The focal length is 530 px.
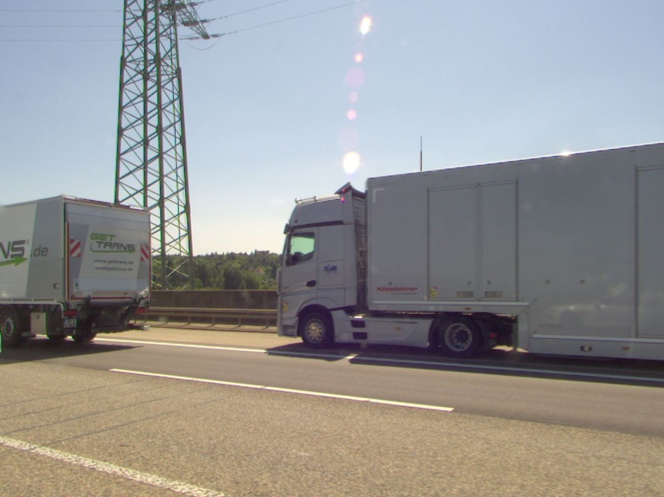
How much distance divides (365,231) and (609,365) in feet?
19.1

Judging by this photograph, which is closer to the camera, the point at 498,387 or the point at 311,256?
the point at 498,387

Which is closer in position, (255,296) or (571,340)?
(571,340)

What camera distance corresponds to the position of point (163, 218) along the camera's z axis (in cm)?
5684

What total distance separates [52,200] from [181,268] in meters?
47.5

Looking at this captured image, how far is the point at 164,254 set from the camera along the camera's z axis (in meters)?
56.4

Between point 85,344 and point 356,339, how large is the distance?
7.64 m

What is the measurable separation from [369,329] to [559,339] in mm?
4192

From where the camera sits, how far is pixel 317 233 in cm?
1367

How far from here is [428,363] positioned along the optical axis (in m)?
10.9

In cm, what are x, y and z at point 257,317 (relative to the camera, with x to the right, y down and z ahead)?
(-267, 241, 1915)

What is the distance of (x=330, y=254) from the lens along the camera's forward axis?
13.4 meters

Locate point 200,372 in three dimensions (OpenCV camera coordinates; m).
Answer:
(-2.41, 2.18, 9.63)

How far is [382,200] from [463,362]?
406cm

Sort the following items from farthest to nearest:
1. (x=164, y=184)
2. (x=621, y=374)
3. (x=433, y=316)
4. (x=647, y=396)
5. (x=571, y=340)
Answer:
1. (x=164, y=184)
2. (x=433, y=316)
3. (x=571, y=340)
4. (x=621, y=374)
5. (x=647, y=396)

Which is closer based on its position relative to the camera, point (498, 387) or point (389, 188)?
point (498, 387)

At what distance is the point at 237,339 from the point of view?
16385mm

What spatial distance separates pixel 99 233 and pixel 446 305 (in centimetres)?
860

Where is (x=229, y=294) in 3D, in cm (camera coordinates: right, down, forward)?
(-417, 181, 2155)

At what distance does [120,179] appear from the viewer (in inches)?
2301

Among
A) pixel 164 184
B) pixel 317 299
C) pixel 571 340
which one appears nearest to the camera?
pixel 571 340

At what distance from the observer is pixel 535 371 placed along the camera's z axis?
9815 millimetres

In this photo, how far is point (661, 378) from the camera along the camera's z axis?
9.30 m
